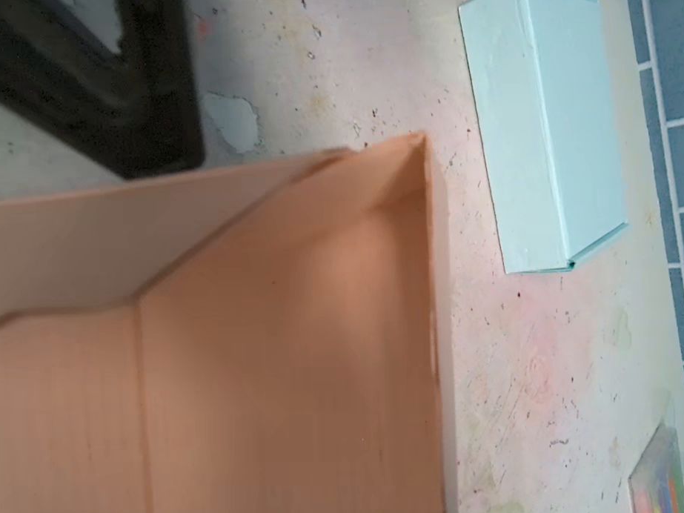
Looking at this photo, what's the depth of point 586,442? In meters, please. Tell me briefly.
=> Looks like 0.362 m.
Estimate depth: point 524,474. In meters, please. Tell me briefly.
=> About 0.303 m from the camera.
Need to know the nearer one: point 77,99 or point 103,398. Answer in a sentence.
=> Point 77,99 is in front.
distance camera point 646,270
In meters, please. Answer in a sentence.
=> That's 0.465 m.
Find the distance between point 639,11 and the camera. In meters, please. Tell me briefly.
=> Roughly 0.495 m from the viewpoint.
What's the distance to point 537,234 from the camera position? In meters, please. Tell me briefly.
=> About 0.282 m from the camera.
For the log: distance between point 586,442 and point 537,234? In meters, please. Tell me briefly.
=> Best guess: 0.187 m.
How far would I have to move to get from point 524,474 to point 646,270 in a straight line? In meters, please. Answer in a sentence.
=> It's about 0.280 m.
